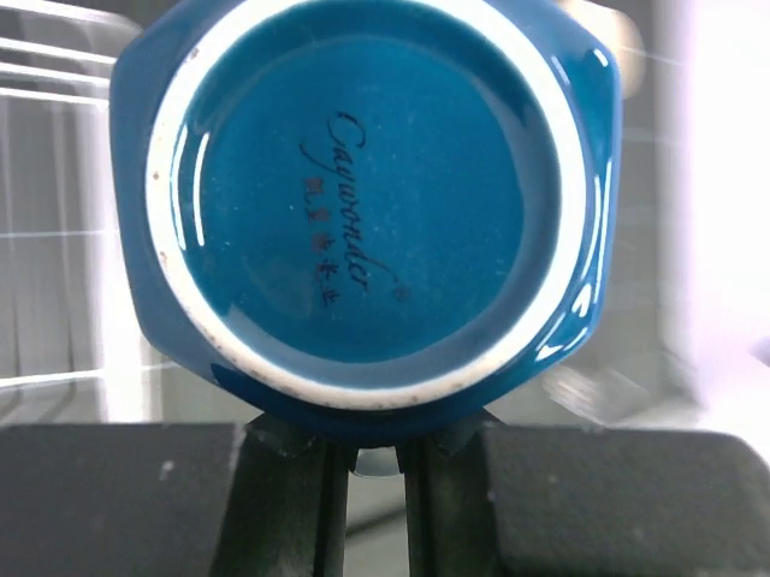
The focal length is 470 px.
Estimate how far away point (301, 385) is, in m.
0.071
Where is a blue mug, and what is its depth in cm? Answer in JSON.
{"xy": [365, 186], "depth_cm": 7.5}
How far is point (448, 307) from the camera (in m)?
0.075
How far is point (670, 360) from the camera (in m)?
0.705
